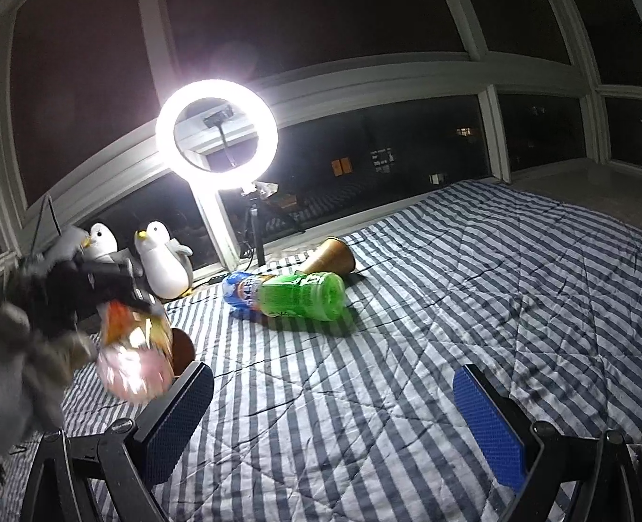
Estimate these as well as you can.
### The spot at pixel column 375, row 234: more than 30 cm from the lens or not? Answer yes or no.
yes

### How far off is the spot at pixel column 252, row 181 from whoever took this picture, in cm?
~65.6 cm

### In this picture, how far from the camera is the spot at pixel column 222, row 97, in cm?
~46.7 cm

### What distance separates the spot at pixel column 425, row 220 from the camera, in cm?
~61.7 cm

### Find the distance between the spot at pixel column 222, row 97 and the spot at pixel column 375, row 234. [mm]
~435 mm

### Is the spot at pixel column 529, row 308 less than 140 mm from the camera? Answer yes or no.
no

